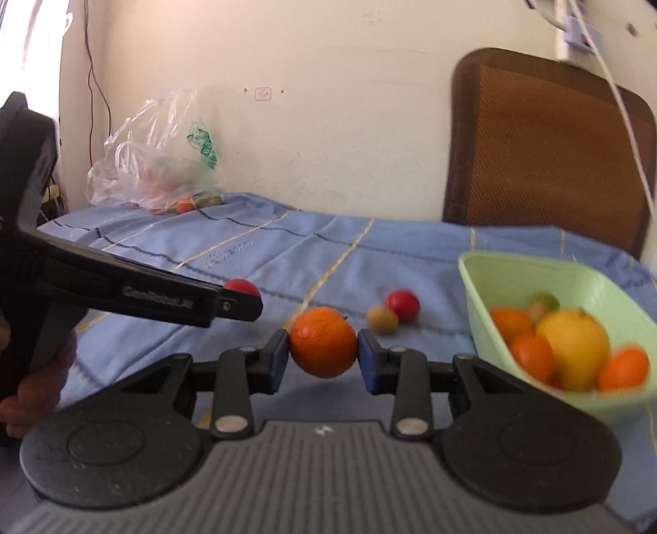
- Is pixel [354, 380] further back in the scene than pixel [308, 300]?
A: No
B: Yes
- A
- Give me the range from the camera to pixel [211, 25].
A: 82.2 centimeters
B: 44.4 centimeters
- B
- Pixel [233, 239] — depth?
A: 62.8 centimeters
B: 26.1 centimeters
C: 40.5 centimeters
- C
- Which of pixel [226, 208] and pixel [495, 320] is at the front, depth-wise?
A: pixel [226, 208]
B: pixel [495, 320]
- B
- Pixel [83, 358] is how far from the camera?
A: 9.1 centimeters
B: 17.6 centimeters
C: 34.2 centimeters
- B
